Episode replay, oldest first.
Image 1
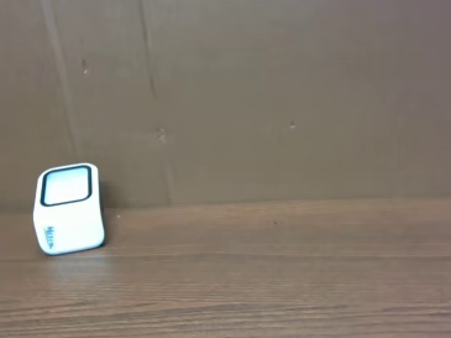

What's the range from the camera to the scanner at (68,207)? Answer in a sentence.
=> It's roughly 538 millimetres from the lens.
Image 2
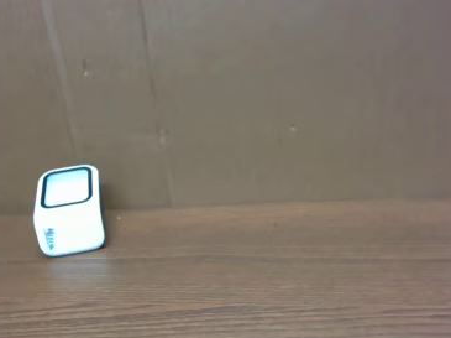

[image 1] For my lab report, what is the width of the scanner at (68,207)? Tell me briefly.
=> Around 91 millimetres, I'd say.
